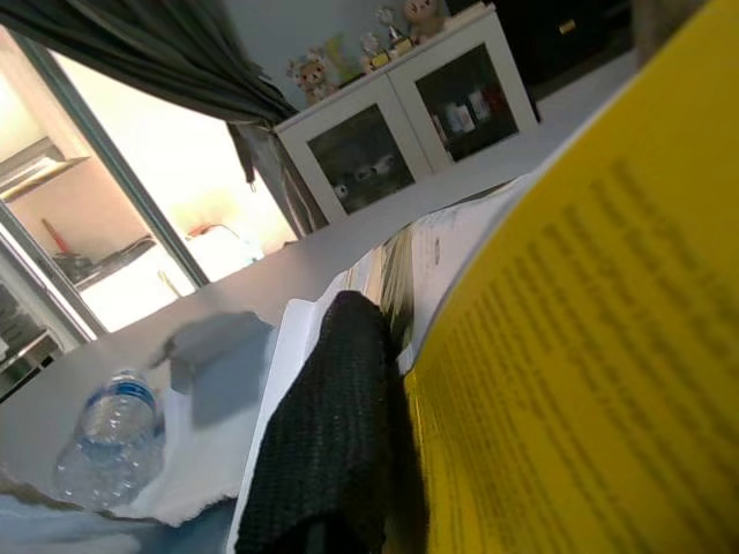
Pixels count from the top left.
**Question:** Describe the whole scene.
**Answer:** The tilted view shows a yellow printed page close to the camera beside a dark, ribbed object, with other papers and a clear plastic bottle on a pale surface. Behind them are a white cabinet with glass panels and ornaments on top, a dark curtain and a bright opening.

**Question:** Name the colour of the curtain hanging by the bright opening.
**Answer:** The curtain is dark grey.

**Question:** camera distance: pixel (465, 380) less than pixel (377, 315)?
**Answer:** yes

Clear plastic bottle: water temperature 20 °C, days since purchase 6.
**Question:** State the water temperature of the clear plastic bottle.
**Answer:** The water temperature is 20 °C.

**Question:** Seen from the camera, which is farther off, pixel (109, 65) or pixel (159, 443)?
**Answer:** pixel (109, 65)

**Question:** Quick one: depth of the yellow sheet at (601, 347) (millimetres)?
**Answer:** 55 mm

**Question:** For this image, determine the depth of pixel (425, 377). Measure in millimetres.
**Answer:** 72 mm

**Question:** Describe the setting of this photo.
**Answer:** It is an indoor room that looks like part of a home, with a kitchen-like area visible beyond an opening.

